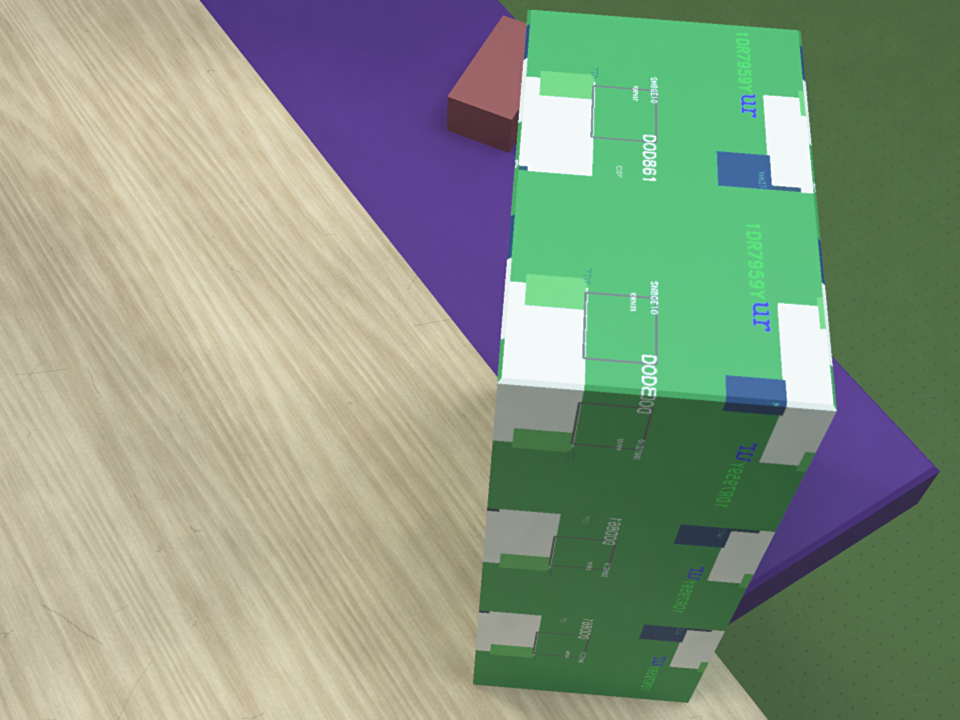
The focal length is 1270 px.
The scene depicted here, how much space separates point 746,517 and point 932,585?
1098 mm

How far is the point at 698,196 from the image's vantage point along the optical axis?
0.26 meters

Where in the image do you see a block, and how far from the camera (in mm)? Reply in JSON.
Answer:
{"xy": [491, 89], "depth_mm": 475}

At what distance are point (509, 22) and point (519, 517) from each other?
278 mm

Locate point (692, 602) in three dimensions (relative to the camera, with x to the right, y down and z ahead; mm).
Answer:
(51, 58, 303)

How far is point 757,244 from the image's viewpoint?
249 mm

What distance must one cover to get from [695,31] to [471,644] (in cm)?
18.6

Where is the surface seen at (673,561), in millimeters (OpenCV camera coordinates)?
(44, 45, 286)

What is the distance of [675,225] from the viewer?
251mm

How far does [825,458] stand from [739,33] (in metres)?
0.17

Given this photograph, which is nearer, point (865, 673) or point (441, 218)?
point (441, 218)

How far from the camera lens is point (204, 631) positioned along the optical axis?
14.52 inches

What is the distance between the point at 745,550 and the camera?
27.8 cm

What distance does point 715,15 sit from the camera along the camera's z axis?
1.73 metres

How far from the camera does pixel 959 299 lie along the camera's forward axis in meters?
1.47

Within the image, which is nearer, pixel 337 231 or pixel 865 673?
pixel 337 231

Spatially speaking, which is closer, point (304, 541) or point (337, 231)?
point (304, 541)

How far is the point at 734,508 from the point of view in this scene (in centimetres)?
26.3
